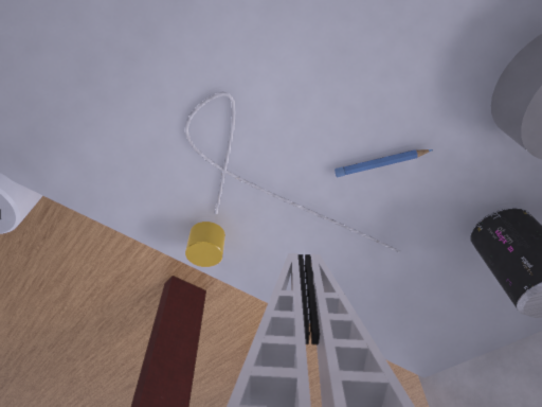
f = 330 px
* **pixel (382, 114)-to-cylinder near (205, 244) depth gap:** 5.7 cm
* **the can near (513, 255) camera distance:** 36.2 cm
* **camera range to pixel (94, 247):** 177.6 cm
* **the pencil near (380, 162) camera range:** 34.8 cm
